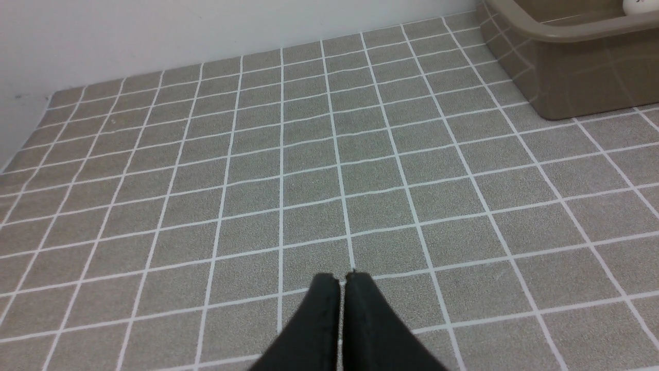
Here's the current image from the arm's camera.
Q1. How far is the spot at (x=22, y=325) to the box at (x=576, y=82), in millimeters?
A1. 414 millimeters

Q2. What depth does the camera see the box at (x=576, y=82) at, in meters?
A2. 0.34 meters

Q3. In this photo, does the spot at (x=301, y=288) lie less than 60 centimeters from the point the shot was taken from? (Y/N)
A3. Y

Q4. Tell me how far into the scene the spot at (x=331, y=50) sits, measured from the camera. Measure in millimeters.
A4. 533 millimeters

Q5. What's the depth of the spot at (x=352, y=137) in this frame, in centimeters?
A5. 40 centimeters

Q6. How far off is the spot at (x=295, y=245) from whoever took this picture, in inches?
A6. 13 inches

